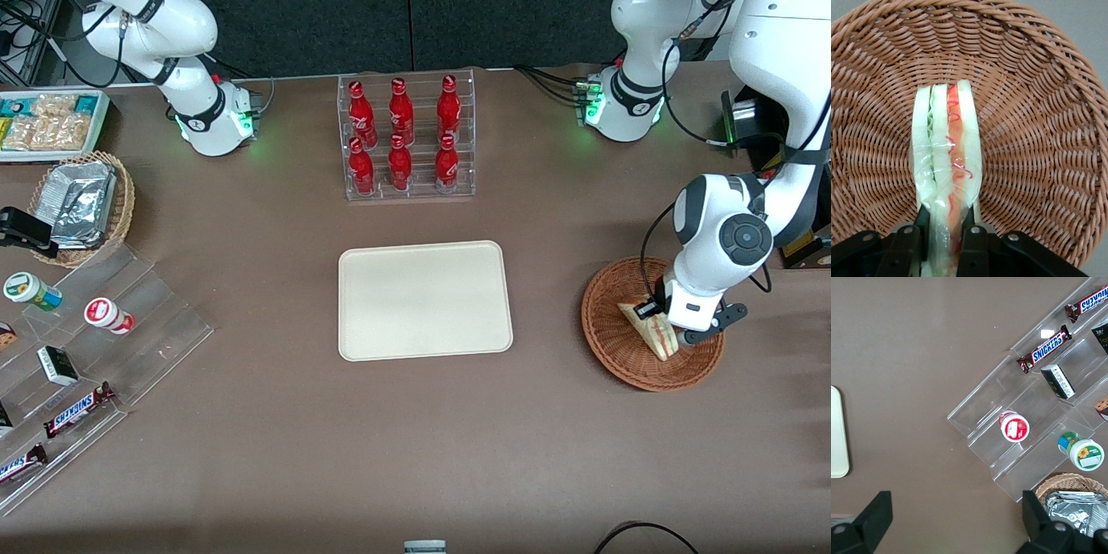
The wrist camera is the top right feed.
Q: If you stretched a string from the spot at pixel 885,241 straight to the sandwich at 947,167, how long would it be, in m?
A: 0.06 meters
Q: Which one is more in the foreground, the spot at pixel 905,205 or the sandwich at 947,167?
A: The sandwich at 947,167
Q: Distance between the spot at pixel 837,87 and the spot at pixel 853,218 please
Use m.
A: 0.14 meters
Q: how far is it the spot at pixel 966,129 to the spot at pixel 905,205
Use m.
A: 0.12 meters
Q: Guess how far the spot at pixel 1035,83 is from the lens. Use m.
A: 0.20 meters
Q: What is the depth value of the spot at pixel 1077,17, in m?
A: 0.22 meters
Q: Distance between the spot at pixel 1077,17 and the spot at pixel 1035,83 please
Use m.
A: 0.08 meters
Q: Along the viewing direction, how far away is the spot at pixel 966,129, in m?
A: 0.16 meters
